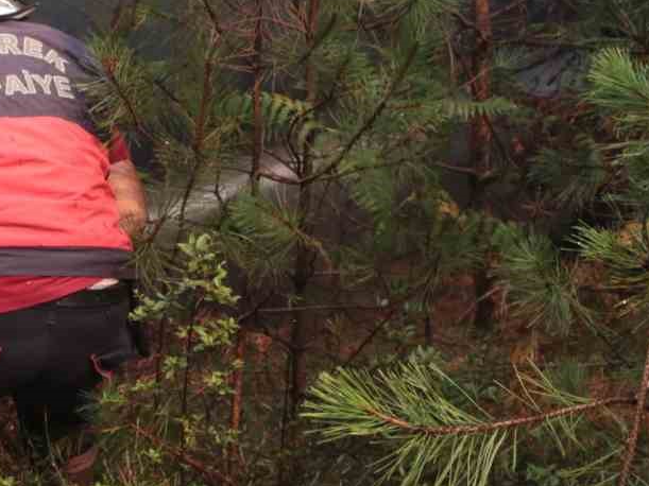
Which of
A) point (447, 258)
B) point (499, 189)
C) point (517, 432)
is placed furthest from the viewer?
point (499, 189)

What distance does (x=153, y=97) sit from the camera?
3239mm

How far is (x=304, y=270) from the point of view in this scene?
12.2 ft

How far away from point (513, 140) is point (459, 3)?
147 centimetres

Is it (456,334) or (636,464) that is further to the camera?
(456,334)

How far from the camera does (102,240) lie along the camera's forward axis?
3.18 m

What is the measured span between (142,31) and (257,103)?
3.47 ft

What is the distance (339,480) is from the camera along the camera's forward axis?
3.67 metres

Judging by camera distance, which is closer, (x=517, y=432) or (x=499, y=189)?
(x=517, y=432)

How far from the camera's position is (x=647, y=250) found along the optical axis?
8.18 feet

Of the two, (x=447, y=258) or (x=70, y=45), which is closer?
(x=70, y=45)

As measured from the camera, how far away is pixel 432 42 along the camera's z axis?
3461 mm

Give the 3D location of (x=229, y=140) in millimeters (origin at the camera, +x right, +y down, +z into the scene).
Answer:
(-264, -287, 3492)

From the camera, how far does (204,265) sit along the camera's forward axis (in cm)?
334

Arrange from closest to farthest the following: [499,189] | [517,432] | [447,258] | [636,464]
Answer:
[517,432] < [636,464] < [447,258] < [499,189]

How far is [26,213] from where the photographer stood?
304 centimetres

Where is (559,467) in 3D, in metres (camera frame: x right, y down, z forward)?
(0.65, 0.63, 3.76)

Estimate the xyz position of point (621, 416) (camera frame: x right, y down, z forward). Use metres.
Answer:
(0.84, 0.49, 3.82)

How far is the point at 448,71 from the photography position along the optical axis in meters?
4.54

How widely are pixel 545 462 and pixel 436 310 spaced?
1.26m

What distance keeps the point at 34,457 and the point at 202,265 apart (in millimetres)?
703

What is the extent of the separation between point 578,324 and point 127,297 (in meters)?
1.77

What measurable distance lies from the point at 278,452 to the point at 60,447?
0.66 metres
